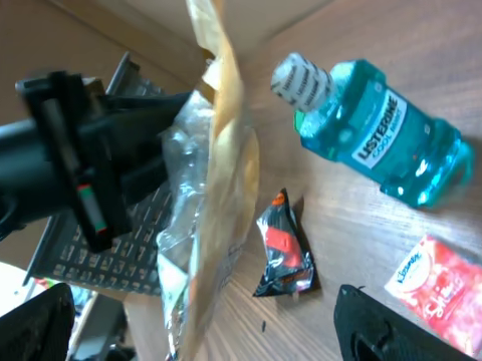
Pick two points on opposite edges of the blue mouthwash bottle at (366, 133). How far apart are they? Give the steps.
Real span ≈ 6.4 cm
Opposite edges: (348, 165), (391, 91)
Span in the image = √((391 − 348)² + (165 − 91)²) = 86 px
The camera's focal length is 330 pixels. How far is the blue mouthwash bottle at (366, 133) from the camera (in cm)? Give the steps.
Distance from the camera = focal length × real span ÷ span in the image = 330 × 6.4 ÷ 86 = 24.6 cm
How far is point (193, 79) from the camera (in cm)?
99.5
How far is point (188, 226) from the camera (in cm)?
15.4
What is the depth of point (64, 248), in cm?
52.0
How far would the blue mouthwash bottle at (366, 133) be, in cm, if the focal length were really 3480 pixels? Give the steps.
Distance from the camera = focal length × real span ÷ span in the image = 3480 × 6.4 ÷ 86 = 259.0 cm
